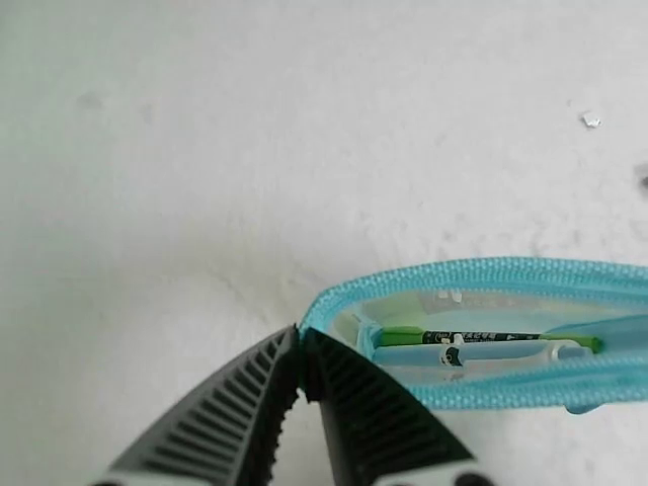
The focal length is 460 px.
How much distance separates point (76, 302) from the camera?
0.31 meters

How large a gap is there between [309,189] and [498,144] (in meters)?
0.13

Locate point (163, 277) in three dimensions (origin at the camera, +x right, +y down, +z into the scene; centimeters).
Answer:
(-10.7, 2.5, 30.5)

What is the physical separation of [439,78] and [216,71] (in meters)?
0.15

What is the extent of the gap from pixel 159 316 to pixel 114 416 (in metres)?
0.07

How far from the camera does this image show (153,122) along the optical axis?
32.0 centimetres

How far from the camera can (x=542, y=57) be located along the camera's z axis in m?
0.30

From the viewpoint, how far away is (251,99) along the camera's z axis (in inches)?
12.41

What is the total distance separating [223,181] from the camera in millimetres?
310

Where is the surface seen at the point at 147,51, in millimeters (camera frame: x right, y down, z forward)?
(-126, -135, 328)

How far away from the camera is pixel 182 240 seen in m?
0.31

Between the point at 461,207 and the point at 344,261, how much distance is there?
82mm

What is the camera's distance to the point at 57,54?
1.099 ft

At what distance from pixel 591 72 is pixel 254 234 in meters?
0.24

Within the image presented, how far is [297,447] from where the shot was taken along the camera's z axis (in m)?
0.28

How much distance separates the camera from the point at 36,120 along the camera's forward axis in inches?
12.98

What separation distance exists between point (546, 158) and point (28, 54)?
14.66 inches

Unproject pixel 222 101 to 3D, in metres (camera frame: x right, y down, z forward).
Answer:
(-0.071, -0.096, 0.317)
